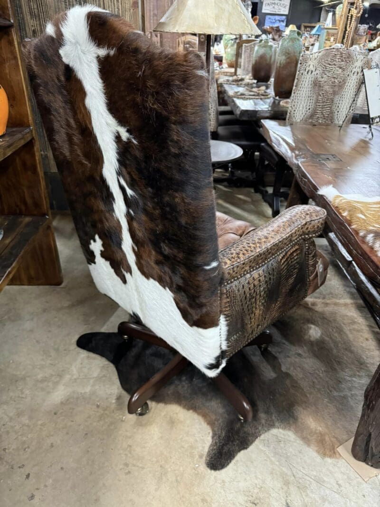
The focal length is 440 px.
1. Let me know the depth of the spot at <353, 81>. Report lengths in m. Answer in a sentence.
It's 2.32 m away.
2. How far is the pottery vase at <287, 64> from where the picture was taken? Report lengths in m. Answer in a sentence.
The depth is 2.82 m.
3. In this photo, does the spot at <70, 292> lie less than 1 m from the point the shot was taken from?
no
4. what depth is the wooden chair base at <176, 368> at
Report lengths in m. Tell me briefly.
Approximately 1.62 m.
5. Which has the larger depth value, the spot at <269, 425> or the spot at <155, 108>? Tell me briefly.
The spot at <269, 425>.
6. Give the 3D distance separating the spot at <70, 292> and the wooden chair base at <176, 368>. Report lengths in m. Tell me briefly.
Somewhere around 0.78 m.
